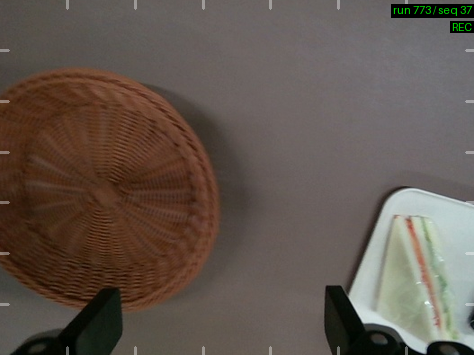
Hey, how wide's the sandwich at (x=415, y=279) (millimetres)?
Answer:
92
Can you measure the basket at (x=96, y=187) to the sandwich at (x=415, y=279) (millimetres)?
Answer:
431
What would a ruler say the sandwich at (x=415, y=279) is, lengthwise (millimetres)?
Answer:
173
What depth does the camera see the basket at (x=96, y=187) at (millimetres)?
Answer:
438
